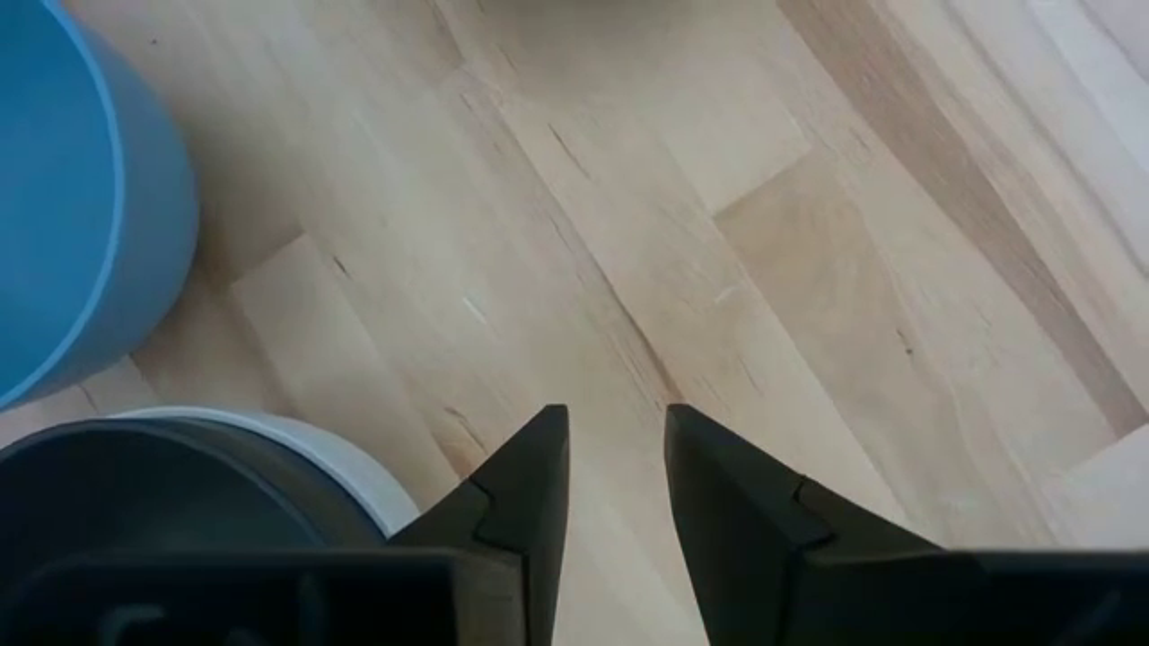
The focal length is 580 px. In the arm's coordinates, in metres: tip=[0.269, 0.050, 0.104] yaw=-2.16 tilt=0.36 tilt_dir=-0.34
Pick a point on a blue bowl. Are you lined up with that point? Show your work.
Blue bowl: at (97, 182)
Where the gripper would land: (625, 371)
Gap right in the image ≈ -0.214 m
Gap up in the image ≈ 0.076 m
Image right, in the arm's axes = (cos(yaw), sin(yaw)) = (cos(-2.16), sin(-2.16)) = (-0.556, -0.831)
Image up, in the arm's axes = (-sin(yaw), cos(yaw)) = (0.831, -0.556)
Move = gap right · image right + gap up · image up = -0.214 · (-0.556, -0.831) + 0.076 · (0.831, -0.556) = (0.182, 0.136) m
Goal = tip + move = (0.269, 0.050) + (0.182, 0.136) = (0.451, 0.186) m
Length of the move = √(0.182² + 0.136²) = 0.227 m
Lined up (within 0.02 m)? 0.227 ≥ 0.02, so no
